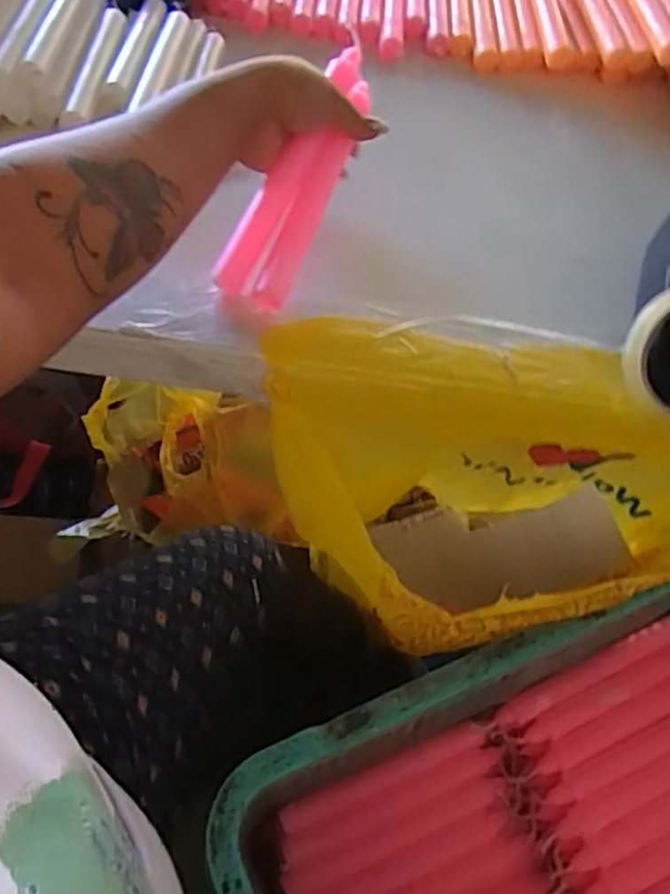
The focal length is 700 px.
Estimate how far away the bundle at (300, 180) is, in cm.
49.1
